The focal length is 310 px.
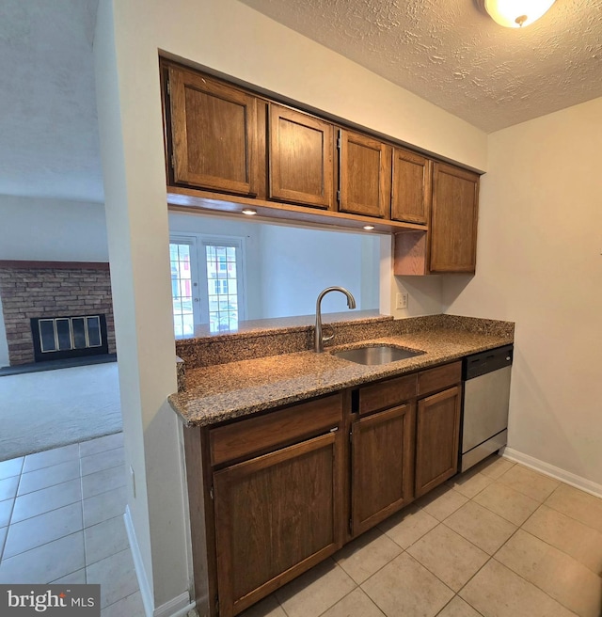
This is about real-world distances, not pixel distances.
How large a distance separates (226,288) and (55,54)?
452 cm

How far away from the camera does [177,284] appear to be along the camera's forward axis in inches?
214

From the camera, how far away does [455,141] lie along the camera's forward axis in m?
2.11

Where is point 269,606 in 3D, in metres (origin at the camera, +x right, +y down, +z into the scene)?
(-0.13, 1.24, 1.29)

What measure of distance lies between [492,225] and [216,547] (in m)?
2.61

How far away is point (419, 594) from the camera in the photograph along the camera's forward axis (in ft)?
4.36

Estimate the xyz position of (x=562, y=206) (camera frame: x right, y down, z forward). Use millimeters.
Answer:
(1686, -659, 2004)

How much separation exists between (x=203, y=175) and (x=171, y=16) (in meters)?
0.54

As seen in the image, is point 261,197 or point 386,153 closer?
point 261,197

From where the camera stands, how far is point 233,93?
127 centimetres

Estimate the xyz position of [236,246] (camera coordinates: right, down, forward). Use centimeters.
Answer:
(-127, -121, 610)

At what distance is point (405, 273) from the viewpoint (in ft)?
7.38

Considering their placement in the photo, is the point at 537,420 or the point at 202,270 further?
the point at 202,270

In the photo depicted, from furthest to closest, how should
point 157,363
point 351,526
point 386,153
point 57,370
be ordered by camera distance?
point 57,370
point 386,153
point 351,526
point 157,363

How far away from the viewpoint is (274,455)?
1186 mm

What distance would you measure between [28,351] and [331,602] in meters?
5.70

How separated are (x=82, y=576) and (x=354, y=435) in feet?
4.74

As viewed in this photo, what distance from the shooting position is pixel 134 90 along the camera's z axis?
3.49 feet

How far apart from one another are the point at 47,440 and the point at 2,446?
32 cm

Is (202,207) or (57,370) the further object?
(57,370)

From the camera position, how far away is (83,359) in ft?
16.8

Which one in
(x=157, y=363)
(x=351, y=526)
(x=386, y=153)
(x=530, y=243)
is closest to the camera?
(x=157, y=363)

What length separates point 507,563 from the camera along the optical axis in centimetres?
147
